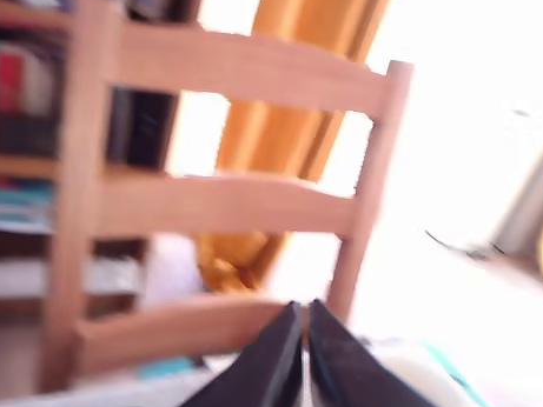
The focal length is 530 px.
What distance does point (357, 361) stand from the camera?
97 mm

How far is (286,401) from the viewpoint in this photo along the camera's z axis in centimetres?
10.5

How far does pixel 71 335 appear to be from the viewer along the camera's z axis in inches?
18.12

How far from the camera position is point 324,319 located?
0.118 meters

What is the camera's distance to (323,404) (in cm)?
10.0

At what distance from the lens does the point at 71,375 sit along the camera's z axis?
0.475m

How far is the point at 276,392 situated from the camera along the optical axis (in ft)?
0.302

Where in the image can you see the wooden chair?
[231,206]
